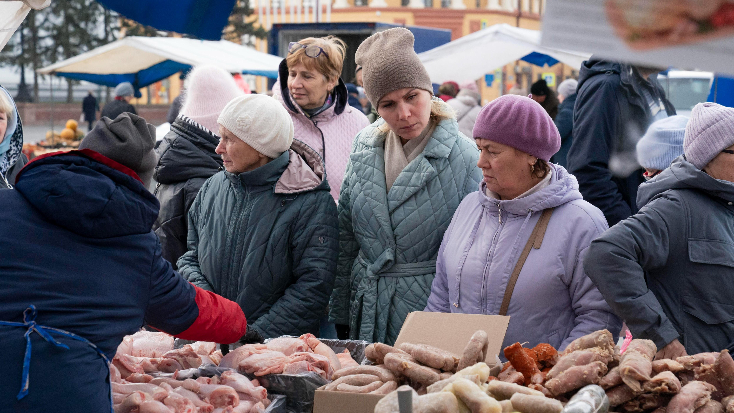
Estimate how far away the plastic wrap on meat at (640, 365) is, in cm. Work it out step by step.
Edge pixels: (648, 339), (636, 392)
Physical size ~ 16.3 cm
Size in the image = sqrt((648 - 636)**2 + (392 - 339)**2) = 54 px
Focal length ~ 670 px
Depth = focal length * physical size / size in the image = 670 * 16.3 / 54 = 202.2 cm
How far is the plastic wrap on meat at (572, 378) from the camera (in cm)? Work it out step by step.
Edge pixels: (545, 387), (607, 367)
Physical size ~ 19.1 cm
Size in the image = sqrt((607 - 545)**2 + (387 - 367)**2) = 65 px
Depth = focal length * physical size / size in the image = 670 * 19.1 / 65 = 196.9 cm
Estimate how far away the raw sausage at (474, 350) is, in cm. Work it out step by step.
Edge pixels: (480, 329), (463, 368)
Physical size ~ 13.6 cm
Size in the image = sqrt((480 - 463)**2 + (368 - 329)**2) = 43 px
Depth = focal length * physical size / size in the image = 670 * 13.6 / 43 = 211.9 cm
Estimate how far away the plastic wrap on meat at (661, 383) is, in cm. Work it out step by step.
Edge pixels: (642, 383), (681, 386)
Physical size ~ 11.5 cm
Size in the image = sqrt((681 - 642)**2 + (386 - 383)**2) = 39 px
Depth = focal length * physical size / size in the image = 670 * 11.5 / 39 = 197.6 cm
